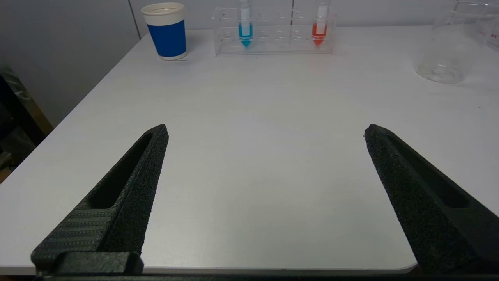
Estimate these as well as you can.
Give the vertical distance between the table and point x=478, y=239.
147 millimeters
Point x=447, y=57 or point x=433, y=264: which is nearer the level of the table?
point x=447, y=57
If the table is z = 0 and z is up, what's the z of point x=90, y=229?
148 millimeters
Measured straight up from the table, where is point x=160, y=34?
54 millimeters
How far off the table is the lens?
210 millimeters
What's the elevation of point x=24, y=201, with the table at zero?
0 millimeters
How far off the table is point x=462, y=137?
0 millimeters
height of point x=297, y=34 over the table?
29 millimeters
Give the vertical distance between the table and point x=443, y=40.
62 millimeters
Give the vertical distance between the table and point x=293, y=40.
24 millimeters
